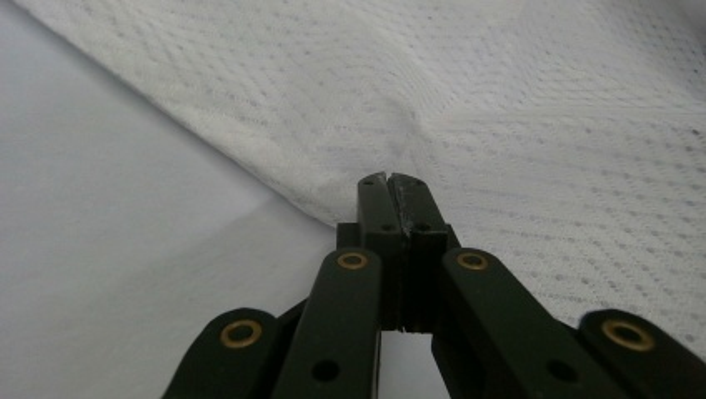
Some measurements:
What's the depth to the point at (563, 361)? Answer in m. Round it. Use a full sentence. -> The z-distance from the camera to the point at (563, 361) is 0.05 m.
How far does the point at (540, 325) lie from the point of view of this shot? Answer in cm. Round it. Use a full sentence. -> In this image, the depth of the point at (540, 325) is roughly 6 cm.
